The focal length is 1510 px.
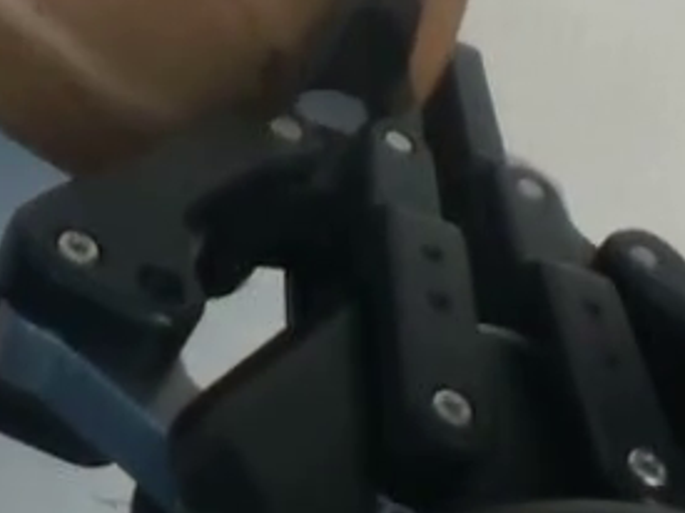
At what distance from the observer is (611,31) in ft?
1.140

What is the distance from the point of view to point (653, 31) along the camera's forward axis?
0.352 metres

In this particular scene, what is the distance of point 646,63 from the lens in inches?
14.03

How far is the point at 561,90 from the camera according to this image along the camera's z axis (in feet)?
1.153

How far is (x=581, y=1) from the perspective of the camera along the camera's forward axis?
340 mm

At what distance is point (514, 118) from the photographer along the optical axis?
0.351 meters

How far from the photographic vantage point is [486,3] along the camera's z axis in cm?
33.1

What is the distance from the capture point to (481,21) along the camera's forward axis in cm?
33.3

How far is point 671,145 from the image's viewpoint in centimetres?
37.2
